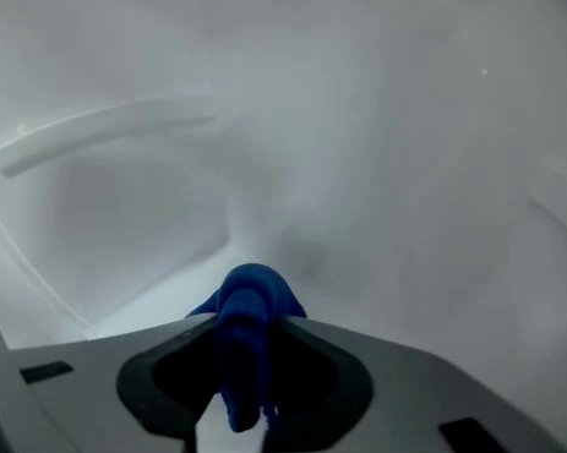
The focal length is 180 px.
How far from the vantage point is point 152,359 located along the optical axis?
4.5 centimetres

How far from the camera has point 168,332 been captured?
66mm

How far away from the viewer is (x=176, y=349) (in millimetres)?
56

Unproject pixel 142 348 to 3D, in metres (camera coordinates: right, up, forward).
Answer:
(-0.051, -0.047, 0.050)

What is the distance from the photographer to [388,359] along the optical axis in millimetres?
57

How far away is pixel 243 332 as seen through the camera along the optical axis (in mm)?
79

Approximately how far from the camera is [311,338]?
75 millimetres

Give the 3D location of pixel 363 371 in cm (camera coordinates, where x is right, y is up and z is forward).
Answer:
(2.8, -4.8, 5.2)

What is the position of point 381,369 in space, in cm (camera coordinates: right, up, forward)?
(3.5, -4.8, 5.2)

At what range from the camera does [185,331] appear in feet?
0.234

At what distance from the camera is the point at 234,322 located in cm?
8.0

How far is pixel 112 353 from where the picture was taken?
40 mm
